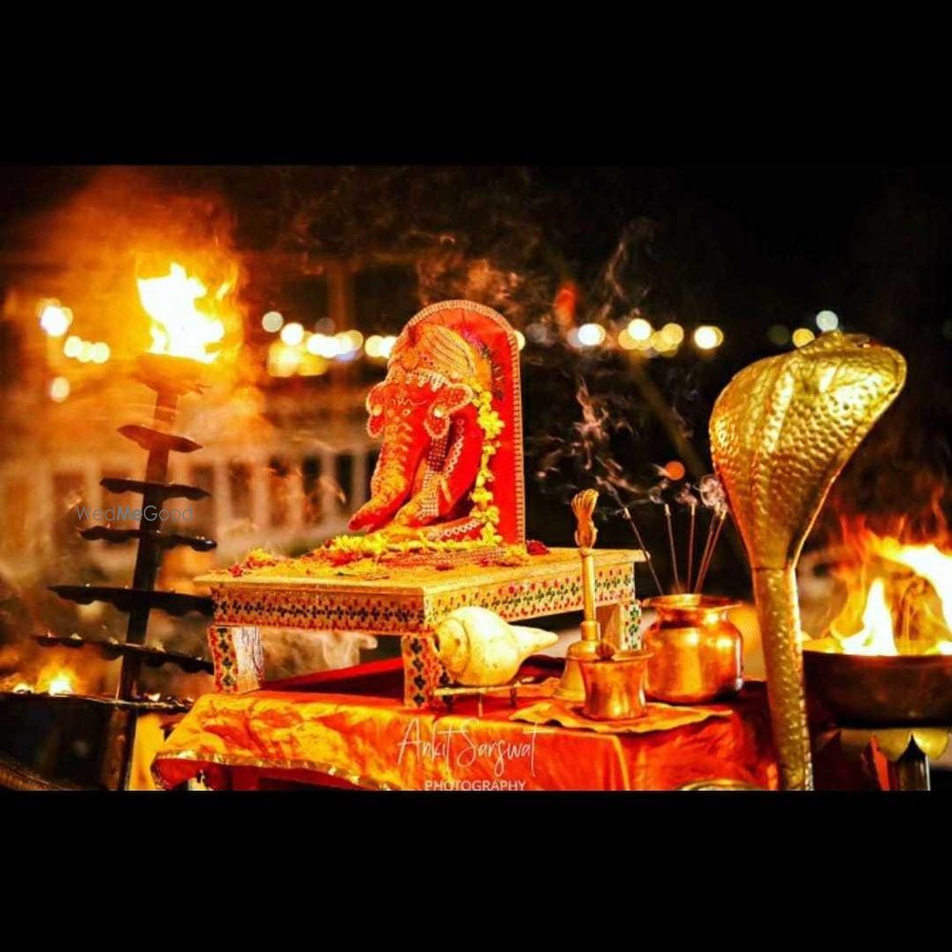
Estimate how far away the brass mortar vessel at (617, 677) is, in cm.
342.8
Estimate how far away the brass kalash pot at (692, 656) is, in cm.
362.5
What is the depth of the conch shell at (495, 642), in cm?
372.9
